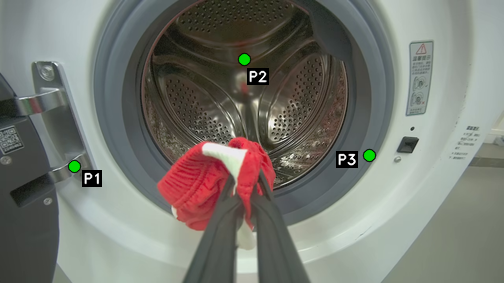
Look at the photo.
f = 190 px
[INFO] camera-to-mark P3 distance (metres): 0.238
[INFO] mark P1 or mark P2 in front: mark P1
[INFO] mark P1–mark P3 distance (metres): 0.344
